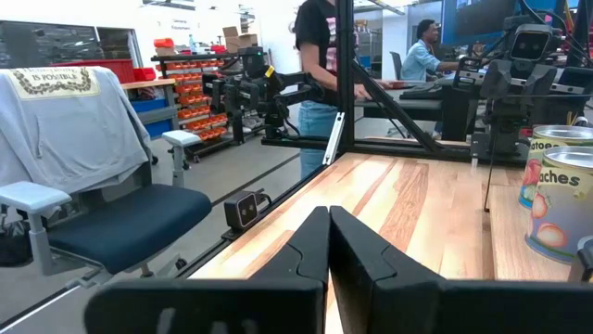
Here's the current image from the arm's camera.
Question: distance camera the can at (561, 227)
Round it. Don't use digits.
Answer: twenty-nine centimetres

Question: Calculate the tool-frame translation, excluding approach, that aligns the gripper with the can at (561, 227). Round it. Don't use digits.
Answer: right: twenty-four centimetres, down: ten centimetres

